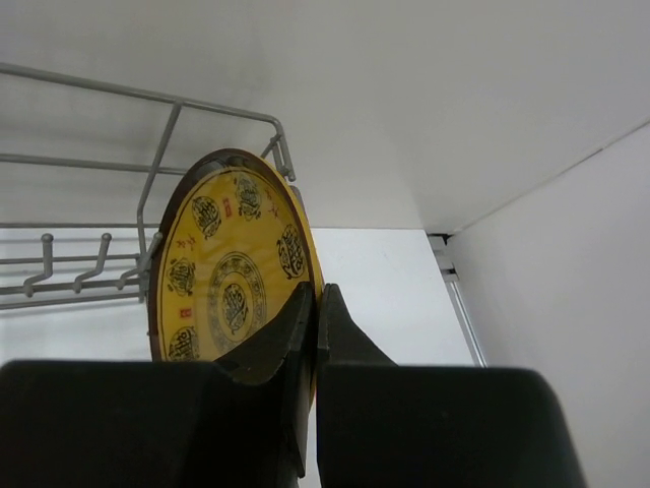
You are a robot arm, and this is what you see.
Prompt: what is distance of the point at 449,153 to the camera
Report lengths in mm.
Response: 362

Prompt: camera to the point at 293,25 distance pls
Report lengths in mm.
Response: 195

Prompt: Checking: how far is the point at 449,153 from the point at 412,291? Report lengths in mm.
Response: 189

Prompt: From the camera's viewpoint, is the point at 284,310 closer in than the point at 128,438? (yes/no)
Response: no

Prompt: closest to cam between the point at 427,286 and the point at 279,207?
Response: point at 279,207

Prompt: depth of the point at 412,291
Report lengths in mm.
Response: 487

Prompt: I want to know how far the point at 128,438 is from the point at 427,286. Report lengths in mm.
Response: 495

